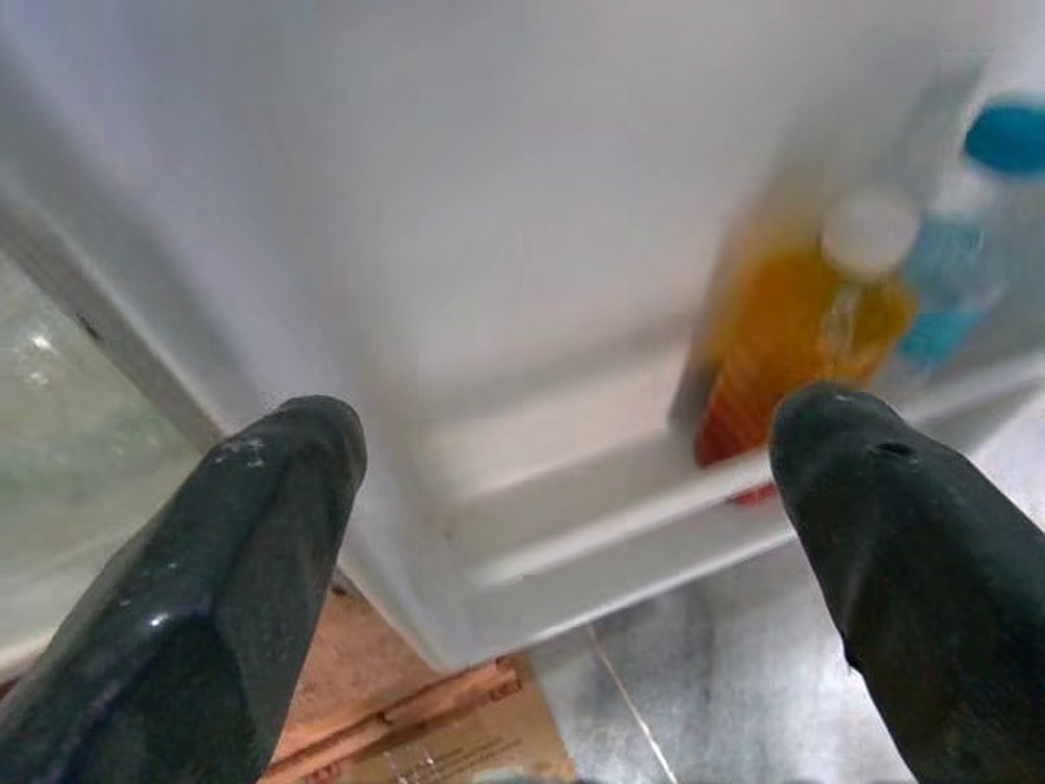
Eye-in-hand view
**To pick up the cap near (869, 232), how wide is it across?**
Best guess: 3.2 centimetres.

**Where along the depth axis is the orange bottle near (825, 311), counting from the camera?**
Around 27.9 centimetres.

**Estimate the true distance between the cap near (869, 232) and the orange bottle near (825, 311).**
Roughly 3.9 centimetres in a straight line.

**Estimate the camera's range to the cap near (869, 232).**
Roughly 24.9 centimetres.

